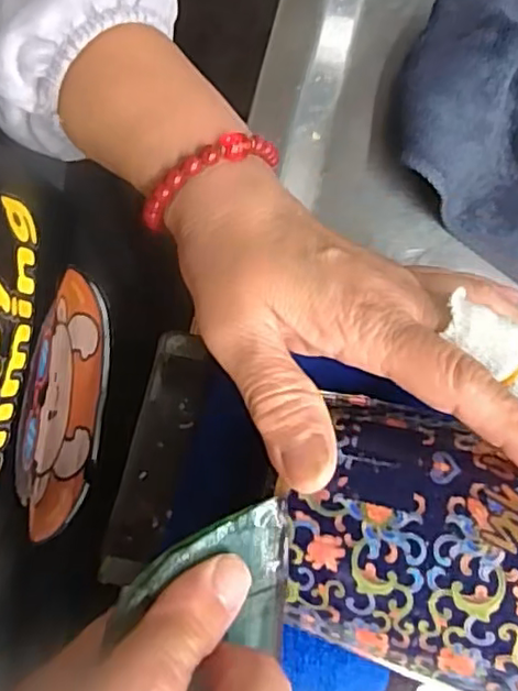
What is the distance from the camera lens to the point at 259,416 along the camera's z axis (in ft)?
0.707

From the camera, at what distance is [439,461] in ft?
0.709

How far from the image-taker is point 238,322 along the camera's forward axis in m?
0.218

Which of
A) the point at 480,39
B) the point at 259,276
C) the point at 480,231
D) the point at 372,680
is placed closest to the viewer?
the point at 259,276

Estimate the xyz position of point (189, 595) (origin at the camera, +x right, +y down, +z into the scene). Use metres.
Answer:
(-0.018, 0.065, 0.192)

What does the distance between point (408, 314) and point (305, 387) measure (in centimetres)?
4.4

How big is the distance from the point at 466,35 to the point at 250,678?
11.18 inches

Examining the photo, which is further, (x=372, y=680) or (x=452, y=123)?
(x=452, y=123)

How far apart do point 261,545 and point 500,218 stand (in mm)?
214

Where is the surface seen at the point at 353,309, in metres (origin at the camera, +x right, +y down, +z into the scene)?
(0.031, -0.013, 0.217)

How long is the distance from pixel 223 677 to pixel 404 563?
0.196 ft

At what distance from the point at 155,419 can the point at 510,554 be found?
16.3cm

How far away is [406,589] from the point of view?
207mm

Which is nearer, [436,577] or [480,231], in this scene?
[436,577]

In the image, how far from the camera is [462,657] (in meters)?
0.207

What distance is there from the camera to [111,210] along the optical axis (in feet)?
1.212

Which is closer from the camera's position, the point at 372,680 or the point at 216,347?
the point at 216,347

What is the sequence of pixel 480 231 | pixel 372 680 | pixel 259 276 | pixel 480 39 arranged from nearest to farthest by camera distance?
pixel 259 276 < pixel 372 680 < pixel 480 39 < pixel 480 231

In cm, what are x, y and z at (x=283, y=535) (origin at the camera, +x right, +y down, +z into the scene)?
(0.8, 5.6, 21.6)

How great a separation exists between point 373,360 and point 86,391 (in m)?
0.182

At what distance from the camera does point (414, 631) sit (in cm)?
21.0

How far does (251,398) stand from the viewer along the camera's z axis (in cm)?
21.6

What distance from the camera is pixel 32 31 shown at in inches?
9.48
